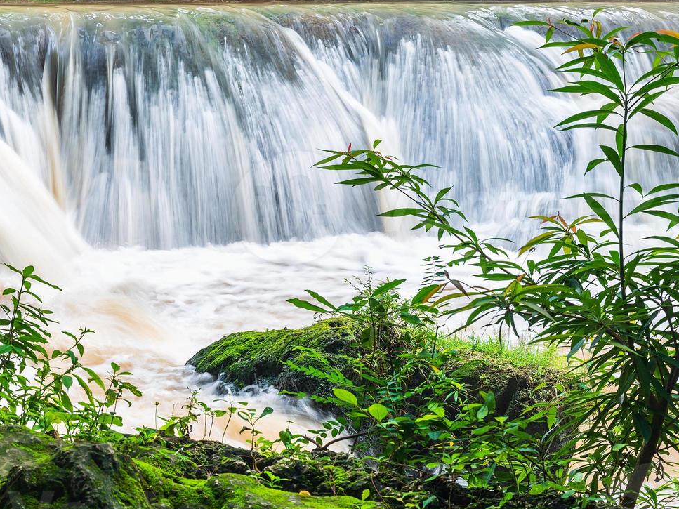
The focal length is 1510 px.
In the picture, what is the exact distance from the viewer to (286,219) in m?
11.5

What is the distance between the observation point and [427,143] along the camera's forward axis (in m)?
12.9

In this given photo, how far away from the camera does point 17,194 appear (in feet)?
33.9

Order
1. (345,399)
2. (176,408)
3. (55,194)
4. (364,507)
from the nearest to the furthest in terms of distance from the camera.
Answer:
1. (364,507)
2. (345,399)
3. (176,408)
4. (55,194)

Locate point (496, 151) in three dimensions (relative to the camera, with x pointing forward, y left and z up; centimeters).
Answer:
(1280, -122, 84)

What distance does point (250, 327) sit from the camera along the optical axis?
8809 mm

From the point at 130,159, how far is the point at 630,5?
847 centimetres

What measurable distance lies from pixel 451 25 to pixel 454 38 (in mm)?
270

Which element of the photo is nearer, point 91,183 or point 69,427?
point 69,427

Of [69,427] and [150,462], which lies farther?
[69,427]

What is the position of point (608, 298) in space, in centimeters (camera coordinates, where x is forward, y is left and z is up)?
(326, -53, -9)

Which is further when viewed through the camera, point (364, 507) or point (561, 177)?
point (561, 177)

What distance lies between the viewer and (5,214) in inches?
391

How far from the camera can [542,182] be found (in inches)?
499

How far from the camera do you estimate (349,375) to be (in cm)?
648

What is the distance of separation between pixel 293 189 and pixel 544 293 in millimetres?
8479

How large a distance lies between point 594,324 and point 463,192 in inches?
370

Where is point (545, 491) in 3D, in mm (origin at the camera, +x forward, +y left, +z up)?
(3543, -444, -528)

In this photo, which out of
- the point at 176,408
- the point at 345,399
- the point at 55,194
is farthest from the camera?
the point at 55,194

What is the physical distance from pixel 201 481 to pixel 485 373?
3.52 meters

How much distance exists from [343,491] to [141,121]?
8507 millimetres

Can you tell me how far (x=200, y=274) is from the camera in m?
10.2

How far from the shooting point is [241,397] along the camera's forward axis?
6874mm
